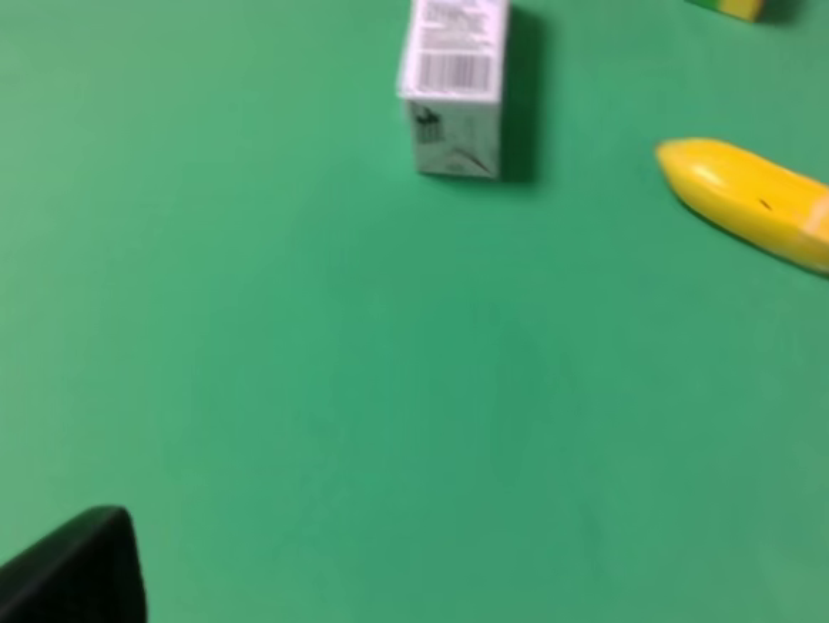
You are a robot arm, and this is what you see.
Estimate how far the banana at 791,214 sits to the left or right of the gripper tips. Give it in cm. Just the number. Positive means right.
+14.4
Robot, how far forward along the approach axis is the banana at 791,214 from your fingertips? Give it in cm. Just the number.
27.5
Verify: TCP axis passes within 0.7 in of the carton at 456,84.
No.
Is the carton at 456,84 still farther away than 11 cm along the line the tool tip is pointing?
Yes.
